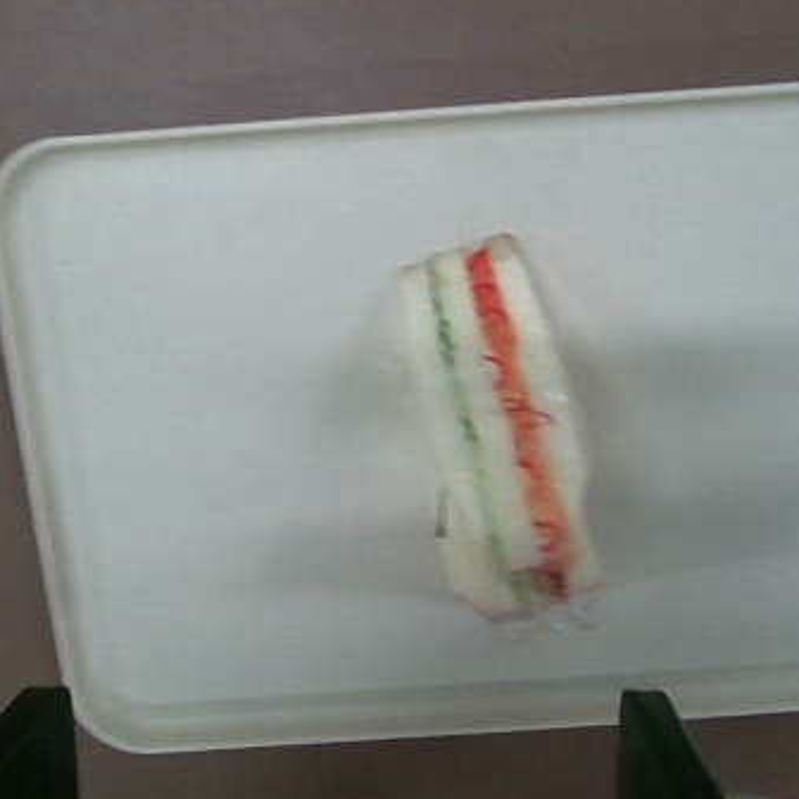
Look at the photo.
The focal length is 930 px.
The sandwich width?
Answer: roughly 0.05 m
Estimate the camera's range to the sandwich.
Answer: roughly 0.32 m
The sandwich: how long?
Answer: roughly 0.14 m
